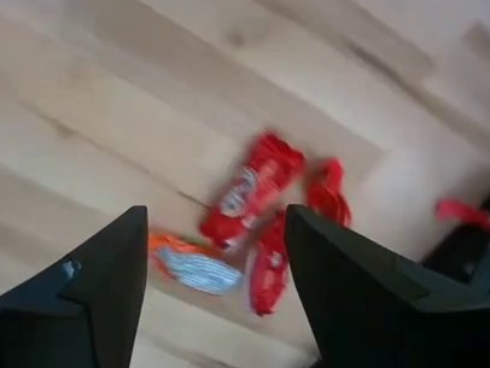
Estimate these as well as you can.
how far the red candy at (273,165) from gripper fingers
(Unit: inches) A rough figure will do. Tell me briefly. approx 6 in
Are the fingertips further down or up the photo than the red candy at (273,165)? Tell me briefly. In the photo, the fingertips appear further down.
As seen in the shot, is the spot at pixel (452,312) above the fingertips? no
